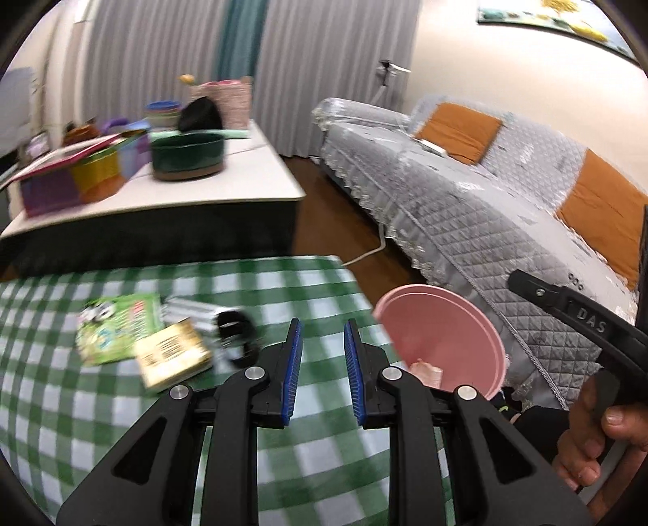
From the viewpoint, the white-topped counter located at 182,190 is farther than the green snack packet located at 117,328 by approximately 0.094 m.
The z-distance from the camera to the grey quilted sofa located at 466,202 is 0.620 m.
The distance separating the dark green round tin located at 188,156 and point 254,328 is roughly 0.274 m.
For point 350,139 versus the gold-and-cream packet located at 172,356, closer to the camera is the gold-and-cream packet located at 172,356.
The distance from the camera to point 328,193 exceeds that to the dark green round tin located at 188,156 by 1.197 m.
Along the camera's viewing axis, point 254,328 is 0.241 m out.
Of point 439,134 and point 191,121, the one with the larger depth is point 439,134.
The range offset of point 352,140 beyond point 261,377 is 1.138 m.
